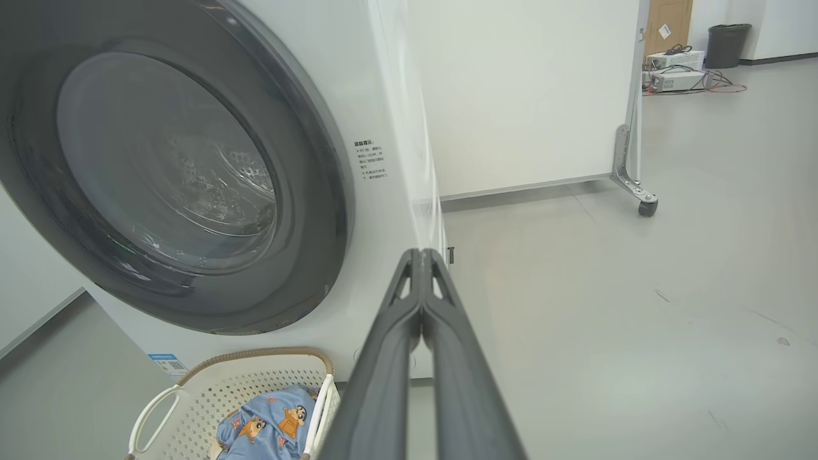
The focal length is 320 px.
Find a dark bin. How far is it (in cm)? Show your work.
Position in the image: (728, 36)
Edge pixels: (725, 68), (730, 24)
Apparent size = √((730 − 725)² + (68 − 24)²) = 44 px
Actual size ≈ 27.7 cm
Depth = focal length × actual size ÷ apparent size = 320 × 27.7 ÷ 44 = 201.5 cm
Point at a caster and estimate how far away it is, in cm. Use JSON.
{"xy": [646, 206], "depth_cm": 88.7}
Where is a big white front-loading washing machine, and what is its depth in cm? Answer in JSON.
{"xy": [217, 173], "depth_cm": 42.8}
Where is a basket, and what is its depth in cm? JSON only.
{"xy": [237, 375], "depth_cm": 56.6}
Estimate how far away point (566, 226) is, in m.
0.95
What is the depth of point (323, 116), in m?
0.30
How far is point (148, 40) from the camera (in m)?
0.28
